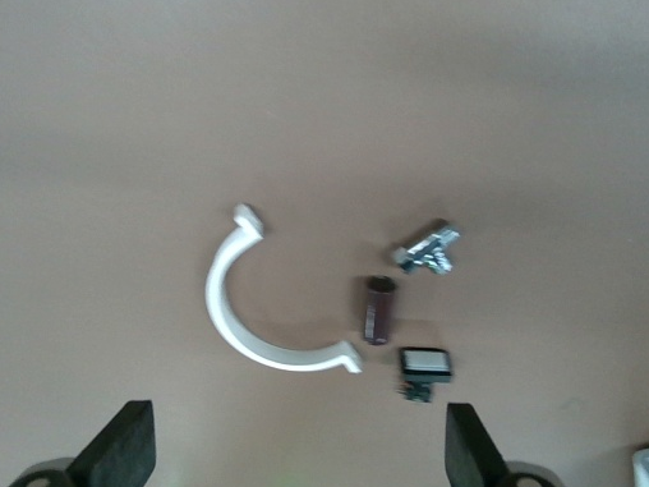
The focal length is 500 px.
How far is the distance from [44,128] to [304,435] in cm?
40.8

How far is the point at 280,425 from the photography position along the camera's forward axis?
55.8 centimetres

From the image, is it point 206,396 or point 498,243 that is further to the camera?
point 206,396

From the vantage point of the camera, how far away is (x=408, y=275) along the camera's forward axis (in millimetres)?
470

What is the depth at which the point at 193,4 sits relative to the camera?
0.369 m

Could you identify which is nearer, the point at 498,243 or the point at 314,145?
the point at 314,145

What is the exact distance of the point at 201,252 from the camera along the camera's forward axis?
18.19 inches

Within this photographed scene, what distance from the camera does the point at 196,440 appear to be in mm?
571

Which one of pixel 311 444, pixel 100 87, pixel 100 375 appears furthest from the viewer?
pixel 311 444

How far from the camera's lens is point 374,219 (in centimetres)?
44.4

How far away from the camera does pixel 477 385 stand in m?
0.528

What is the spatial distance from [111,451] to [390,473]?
1.756ft

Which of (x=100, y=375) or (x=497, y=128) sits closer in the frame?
(x=497, y=128)

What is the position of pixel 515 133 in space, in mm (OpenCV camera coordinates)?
(159, -91, 407)

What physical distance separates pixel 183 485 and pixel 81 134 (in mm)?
432

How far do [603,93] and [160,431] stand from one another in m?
0.558

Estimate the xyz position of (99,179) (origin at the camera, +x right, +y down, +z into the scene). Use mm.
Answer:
(-196, -56, 431)

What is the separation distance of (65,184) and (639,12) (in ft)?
1.587

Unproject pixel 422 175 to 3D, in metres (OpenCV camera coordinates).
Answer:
(0.084, -0.058, 0.425)

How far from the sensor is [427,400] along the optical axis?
518mm

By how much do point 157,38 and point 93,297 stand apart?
25.4 cm

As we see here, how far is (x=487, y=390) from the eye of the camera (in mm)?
532

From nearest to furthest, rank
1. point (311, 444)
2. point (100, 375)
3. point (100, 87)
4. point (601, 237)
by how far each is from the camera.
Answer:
1. point (100, 87)
2. point (601, 237)
3. point (100, 375)
4. point (311, 444)
